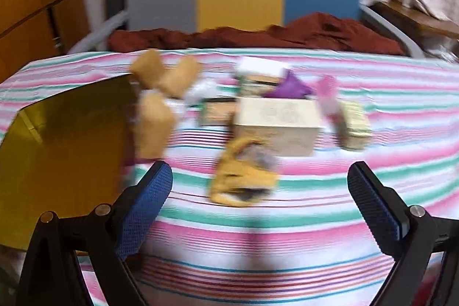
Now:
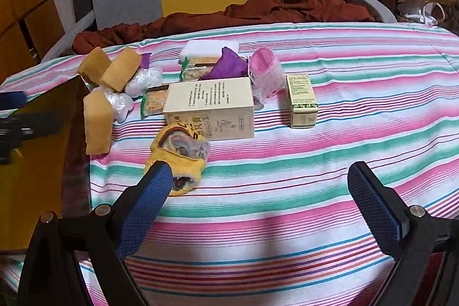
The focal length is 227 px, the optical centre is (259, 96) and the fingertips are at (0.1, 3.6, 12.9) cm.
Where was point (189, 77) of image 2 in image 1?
[248, 93]
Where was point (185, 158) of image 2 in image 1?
[263, 171]
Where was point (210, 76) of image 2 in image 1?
[274, 95]
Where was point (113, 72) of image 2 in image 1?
[174, 78]
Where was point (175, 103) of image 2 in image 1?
[248, 117]
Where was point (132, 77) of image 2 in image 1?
[188, 85]
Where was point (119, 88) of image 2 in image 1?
[178, 94]
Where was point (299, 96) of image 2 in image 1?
[354, 121]
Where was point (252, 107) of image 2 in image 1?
[320, 128]
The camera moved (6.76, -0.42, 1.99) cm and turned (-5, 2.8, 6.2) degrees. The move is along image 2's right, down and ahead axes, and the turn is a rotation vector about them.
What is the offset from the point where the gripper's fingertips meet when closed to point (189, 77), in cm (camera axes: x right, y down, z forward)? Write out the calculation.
Same point in image 1: (248, 93)
Lens distortion: too large to triangulate
Depth ≈ 33.0 cm
Right of the camera ≈ -10.6 cm
Down from the camera ≈ -2.8 cm
Offset = (right, down, depth) − fingertips = (-10.6, -2.8, 33.0) − (0.1, 3.6, 12.9) = (-10.7, -6.4, 20.1) cm
If I closed now, would that point be between the fingertips? no
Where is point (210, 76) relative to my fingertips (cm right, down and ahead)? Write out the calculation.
Same point in image 1: (274, 95)
Lens distortion: small
Without the rotation = (274, 95) rotated by (5, -2.8, -6.2) degrees = (262, 74)
Parallax in x = 262 − 210 = 52 px
Pixels from centre = 262 − 259 = 3 px
Depth = (focal length × move right − pixels from centre × move ahead) ÷ parallax = (227 × 6.76 − 3 × 1.99) ÷ 52 = (1534.52 − 5.97) ÷ 52 = 1528.55 ÷ 52 = 29.4 cm
Right of the camera ≈ -6.5 cm
Down from the camera ≈ -2.6 cm
Offset = (right, down, depth) − fingertips = (-6.5, -2.6, 29.4) − (0.1, 3.6, 12.9) = (-6.6, -6.2, 16.5) cm
If I closed now, would that point be between the fingertips? no
